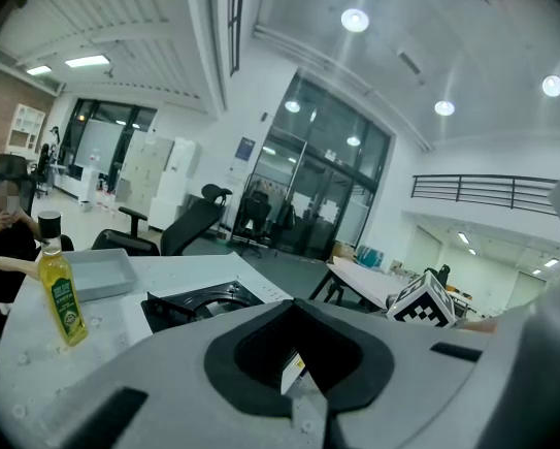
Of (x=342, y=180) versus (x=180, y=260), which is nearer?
(x=180, y=260)

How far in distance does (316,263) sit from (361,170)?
2.919 m

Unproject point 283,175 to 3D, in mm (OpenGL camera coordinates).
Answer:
(66, 1112, -3478)

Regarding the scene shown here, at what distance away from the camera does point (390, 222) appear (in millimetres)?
4164

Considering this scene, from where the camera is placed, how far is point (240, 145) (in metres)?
2.960

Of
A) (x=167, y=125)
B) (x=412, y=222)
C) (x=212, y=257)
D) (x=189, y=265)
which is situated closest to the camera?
(x=189, y=265)

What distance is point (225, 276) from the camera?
0.509m

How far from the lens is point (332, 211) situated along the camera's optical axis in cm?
399.9

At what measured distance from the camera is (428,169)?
145.92 inches

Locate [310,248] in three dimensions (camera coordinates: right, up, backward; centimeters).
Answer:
(80.9, -62.6, -401.1)

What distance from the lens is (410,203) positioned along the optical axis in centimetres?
407.8

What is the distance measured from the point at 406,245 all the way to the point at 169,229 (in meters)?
6.424

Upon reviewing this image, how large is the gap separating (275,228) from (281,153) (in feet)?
5.698

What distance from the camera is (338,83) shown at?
3.043m

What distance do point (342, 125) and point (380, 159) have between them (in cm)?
163.6

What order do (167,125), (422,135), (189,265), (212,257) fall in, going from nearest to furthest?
(189,265)
(212,257)
(167,125)
(422,135)

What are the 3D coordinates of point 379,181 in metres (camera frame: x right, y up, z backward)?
(3.033, 1.342, -4.194)

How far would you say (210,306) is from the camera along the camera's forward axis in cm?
25.6

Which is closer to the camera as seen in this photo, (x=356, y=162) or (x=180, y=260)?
(x=180, y=260)

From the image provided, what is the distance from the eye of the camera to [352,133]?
3.764m

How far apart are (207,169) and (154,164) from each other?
3.301 ft

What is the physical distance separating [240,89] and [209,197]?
3157 millimetres
